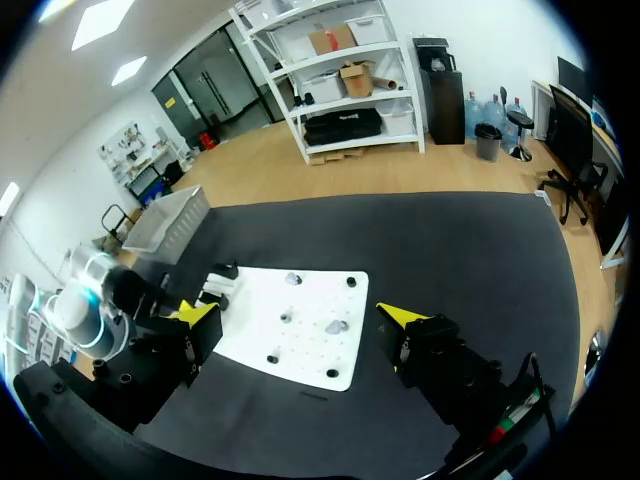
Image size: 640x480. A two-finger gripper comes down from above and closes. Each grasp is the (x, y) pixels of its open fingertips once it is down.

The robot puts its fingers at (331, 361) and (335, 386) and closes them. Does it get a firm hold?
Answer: Yes

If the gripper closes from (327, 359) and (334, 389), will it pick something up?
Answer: Yes

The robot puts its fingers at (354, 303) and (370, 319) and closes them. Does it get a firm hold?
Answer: No

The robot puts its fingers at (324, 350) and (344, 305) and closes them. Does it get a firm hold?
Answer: Yes

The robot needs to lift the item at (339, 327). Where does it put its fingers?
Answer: [[330, 320], [344, 337]]

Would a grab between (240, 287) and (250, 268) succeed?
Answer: No

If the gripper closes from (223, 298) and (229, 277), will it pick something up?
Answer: No

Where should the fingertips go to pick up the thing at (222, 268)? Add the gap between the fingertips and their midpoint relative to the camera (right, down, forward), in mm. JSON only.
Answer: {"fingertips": [[223, 290], [239, 258]], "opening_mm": 68, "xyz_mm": [-132, 73, 360]}

